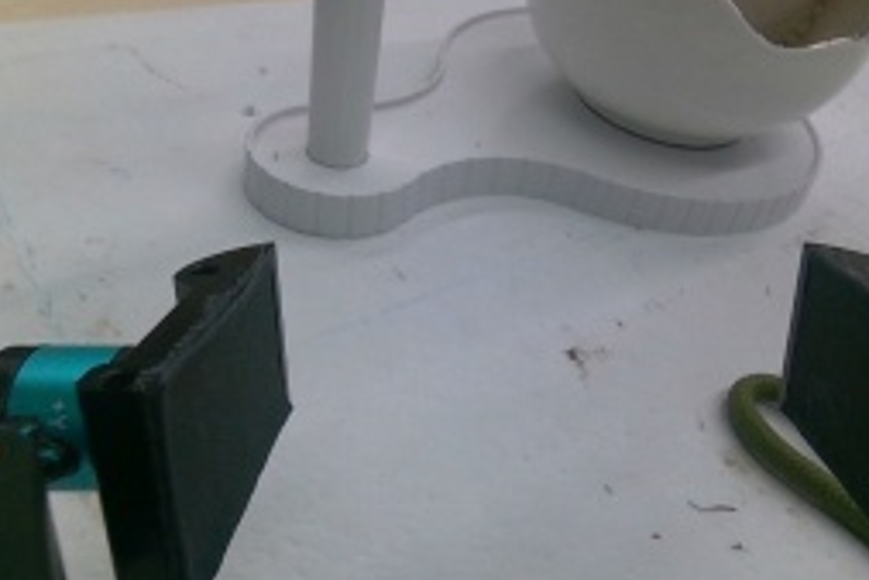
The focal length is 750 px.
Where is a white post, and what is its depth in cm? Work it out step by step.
Position in the image: (334, 135)
Opposite edges: (314, 19), (379, 20)
Size in the image = sqrt((379 - 314)**2 + (20 - 19)**2) = 65 px
Real size ~ 1.9 cm
Depth = focal length * real size / size in the image = 750 * 1.9 / 65 = 21.9 cm
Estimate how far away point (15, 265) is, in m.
0.202
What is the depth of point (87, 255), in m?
0.211
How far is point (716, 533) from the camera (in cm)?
18.0
